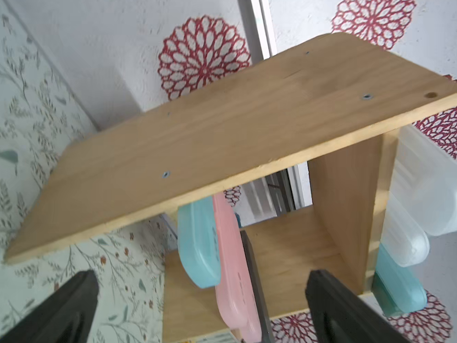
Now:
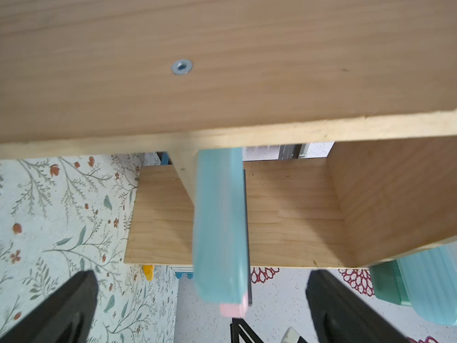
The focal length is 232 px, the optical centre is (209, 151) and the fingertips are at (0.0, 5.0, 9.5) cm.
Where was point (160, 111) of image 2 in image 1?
[157, 196]
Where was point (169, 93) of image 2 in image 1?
[160, 187]
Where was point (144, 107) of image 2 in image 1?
[150, 196]
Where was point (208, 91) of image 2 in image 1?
[176, 182]
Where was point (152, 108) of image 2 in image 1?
[154, 196]
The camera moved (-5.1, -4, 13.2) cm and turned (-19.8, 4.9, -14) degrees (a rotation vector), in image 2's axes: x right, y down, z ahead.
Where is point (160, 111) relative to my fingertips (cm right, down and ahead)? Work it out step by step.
Match in image 1: (157, 196)
Lens distortion: small, but non-square pixels can throw off triangulation
Depth ≈ 10.0 cm
Right of the camera = (x - centre x) · depth / focal length = (160 - 209) · 10.0 / 232 = -2.1 cm
Down from the camera = (y - centre y) · depth / focal length = (111 - 151) · 10.0 / 232 = -1.7 cm
From the fingertips = (right, down, depth) - fingertips = (-2.1, -1.7, 10.0) - (0.0, 5.0, 9.5) = (-2.1, -6.7, 0.5) cm
Would the fingertips close on that exact spot? no
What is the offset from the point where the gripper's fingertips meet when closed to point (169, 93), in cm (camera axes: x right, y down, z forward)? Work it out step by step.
Match in image 1: (160, 187)
Lens distortion: small, but non-square pixels can throw off triangulation
Depth ≈ 10.6 cm
Right of the camera ≈ -1.8 cm
Down from the camera ≈ -2.5 cm
From the fingertips = (right, down, depth) - fingertips = (-1.8, -2.5, 10.6) - (0.0, 5.0, 9.5) = (-1.8, -7.5, 1.1) cm
Would the fingertips close on that exact spot? no
